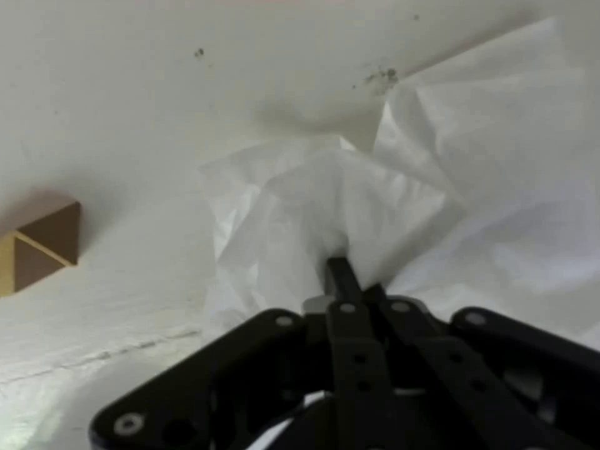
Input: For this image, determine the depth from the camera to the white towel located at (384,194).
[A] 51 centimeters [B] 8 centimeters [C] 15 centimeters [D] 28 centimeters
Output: C
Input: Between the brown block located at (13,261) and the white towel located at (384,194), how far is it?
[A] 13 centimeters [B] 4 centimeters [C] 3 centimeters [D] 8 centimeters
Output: A
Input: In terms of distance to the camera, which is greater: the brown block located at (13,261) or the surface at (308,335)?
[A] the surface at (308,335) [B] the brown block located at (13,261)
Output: B
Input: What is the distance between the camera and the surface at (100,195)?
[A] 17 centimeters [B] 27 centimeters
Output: A
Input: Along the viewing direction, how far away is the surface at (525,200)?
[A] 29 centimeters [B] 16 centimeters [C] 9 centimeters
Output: B
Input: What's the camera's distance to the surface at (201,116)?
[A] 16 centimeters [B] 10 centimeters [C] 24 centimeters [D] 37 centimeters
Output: A
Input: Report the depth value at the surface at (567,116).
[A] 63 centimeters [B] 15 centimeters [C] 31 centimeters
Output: B
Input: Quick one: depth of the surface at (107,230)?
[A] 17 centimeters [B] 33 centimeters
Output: A
